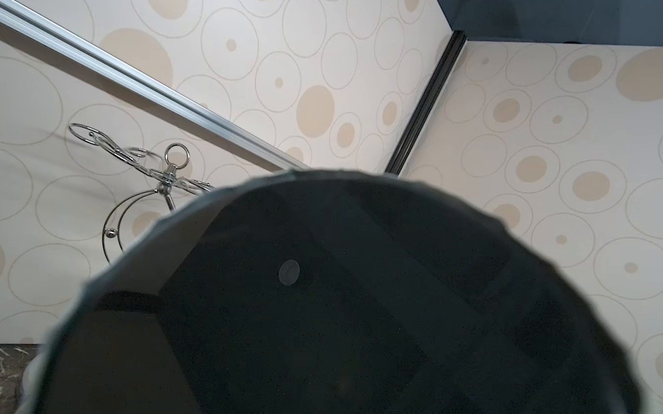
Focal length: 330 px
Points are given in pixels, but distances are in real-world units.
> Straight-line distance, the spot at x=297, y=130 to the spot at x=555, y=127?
They're about 0.551 m apart.
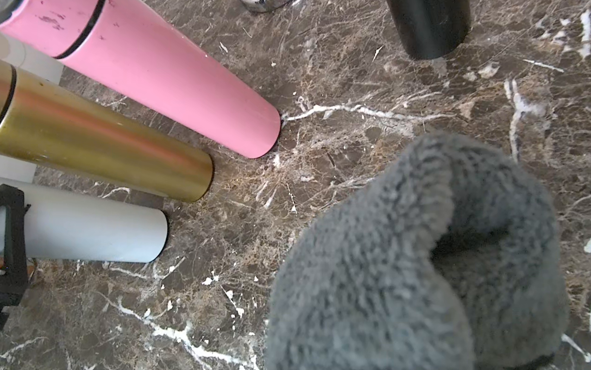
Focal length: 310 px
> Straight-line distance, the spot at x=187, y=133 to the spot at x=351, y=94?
They're about 0.242 m apart.
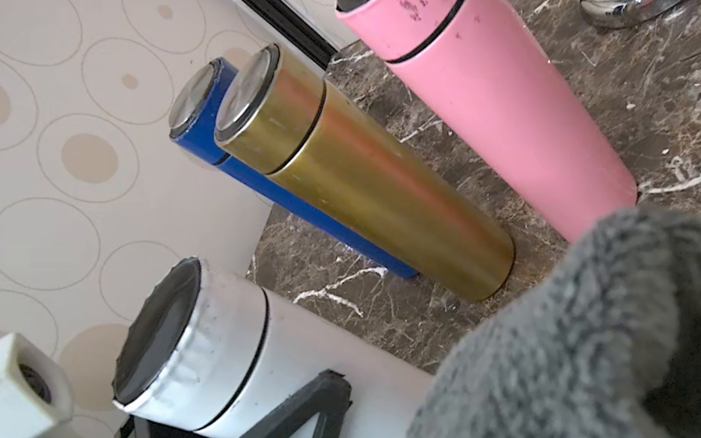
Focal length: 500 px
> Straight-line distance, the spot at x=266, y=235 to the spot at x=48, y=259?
They're about 0.248 m apart.
